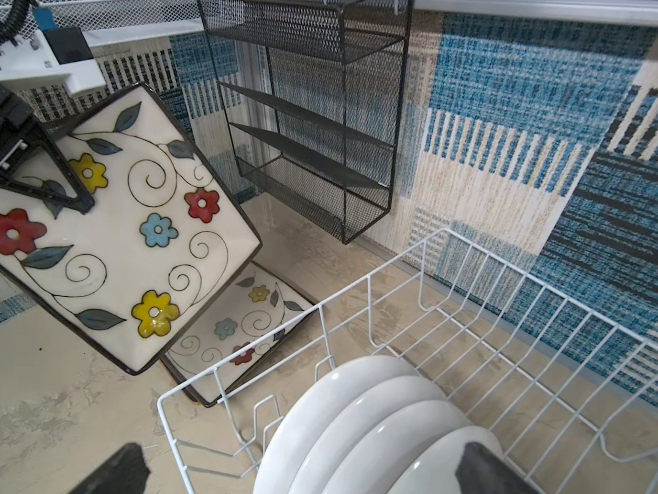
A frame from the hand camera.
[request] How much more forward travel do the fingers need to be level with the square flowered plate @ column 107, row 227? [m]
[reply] 0.260 meters forward.
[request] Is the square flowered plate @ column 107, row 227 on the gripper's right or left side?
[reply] Left.
